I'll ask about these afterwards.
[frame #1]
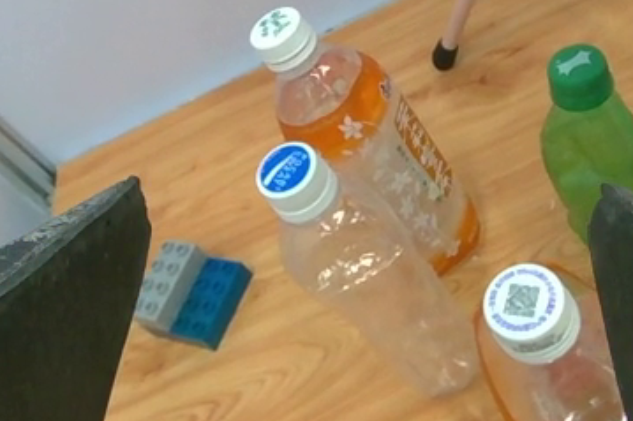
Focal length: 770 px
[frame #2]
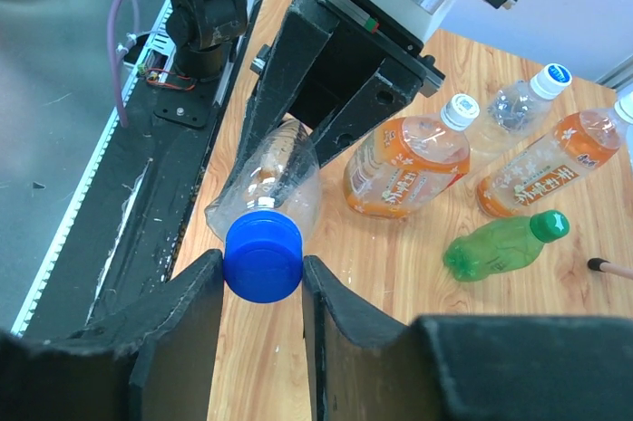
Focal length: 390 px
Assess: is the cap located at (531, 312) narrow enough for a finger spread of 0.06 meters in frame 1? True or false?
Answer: true
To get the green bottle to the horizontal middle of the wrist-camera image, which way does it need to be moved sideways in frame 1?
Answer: left
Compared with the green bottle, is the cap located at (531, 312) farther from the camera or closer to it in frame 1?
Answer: closer
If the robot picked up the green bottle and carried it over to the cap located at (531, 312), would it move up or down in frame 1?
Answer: down
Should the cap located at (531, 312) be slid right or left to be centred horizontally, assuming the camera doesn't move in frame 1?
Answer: left
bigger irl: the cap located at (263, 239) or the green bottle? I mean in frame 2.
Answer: the green bottle
